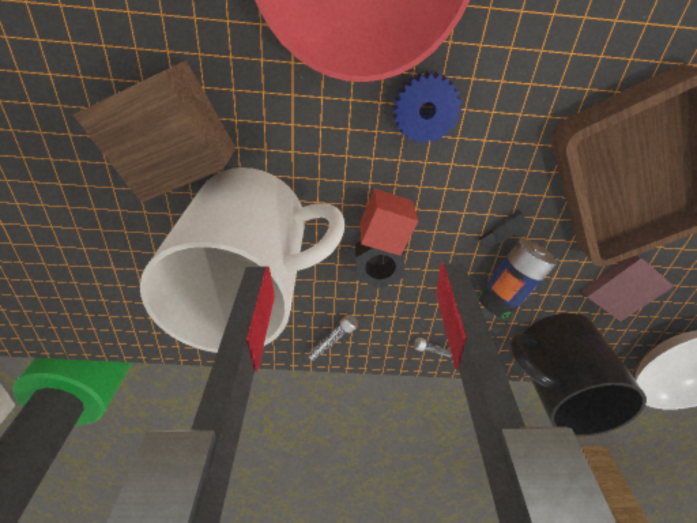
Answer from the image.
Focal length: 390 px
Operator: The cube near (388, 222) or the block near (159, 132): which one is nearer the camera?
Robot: The block.
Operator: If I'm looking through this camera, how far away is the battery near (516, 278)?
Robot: 310mm.
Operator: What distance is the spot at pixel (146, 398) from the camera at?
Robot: 1822mm.
